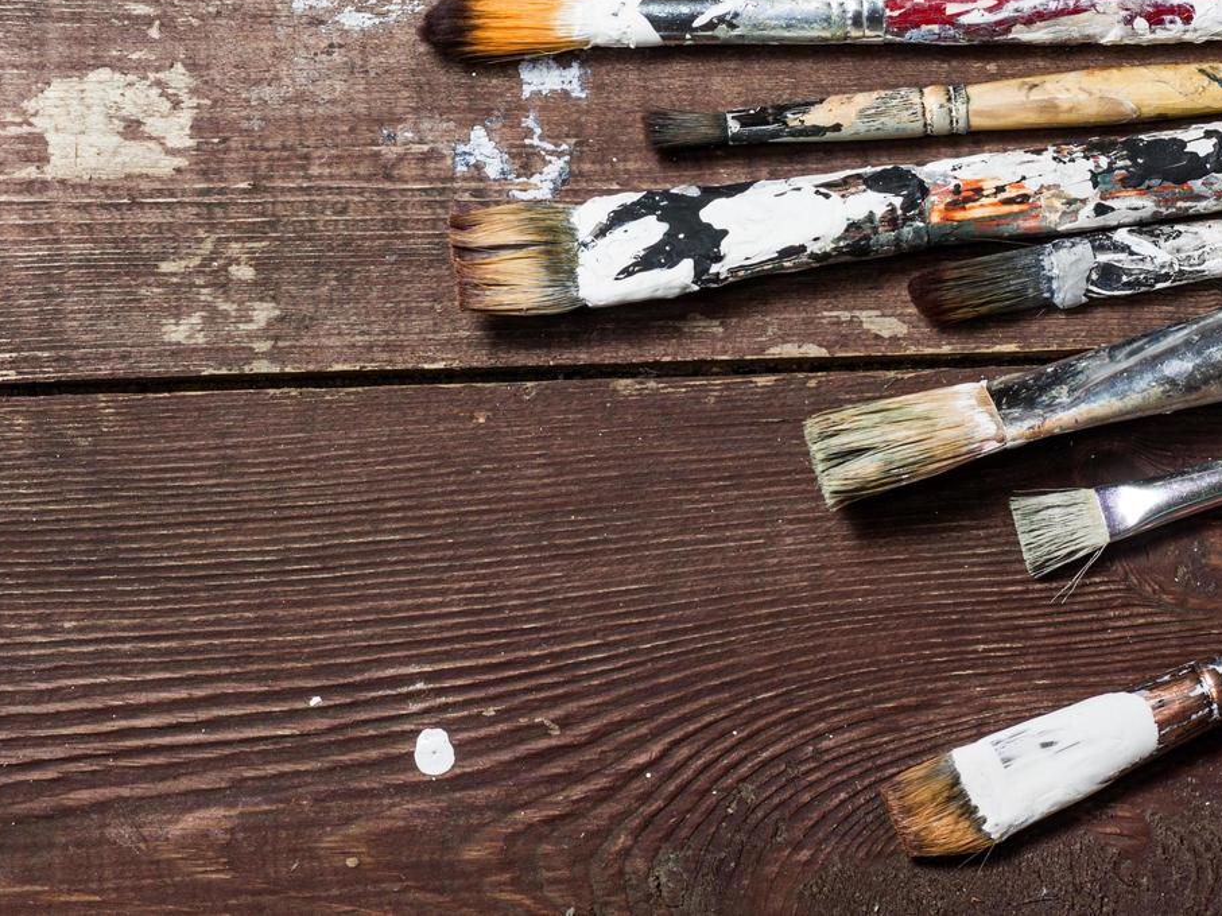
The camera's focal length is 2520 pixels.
Prompt: If I'm looking through this camera, how far away is the metal ferrule seen at (x=1164, y=368), in cm? Number only.
Response: 38.6

Prompt: What's the 3D distance the metal ferrule seen at (x=1164, y=368) to the frayed bristles seen at (x=902, y=439), in cm? Number only.
Response: 4.2

Prompt: Report the depth value at the frayed bristles seen at (x=902, y=439). [cm] Number only.
Response: 38.3

Prompt: Looking at the frayed bristles seen at (x=902, y=439), how wide is it, in cm? Number only.
Response: 1.3

Prompt: Estimate the physical length of the frayed bristles seen at (x=902, y=439) from the picture. [cm] Number only.
Response: 2.9

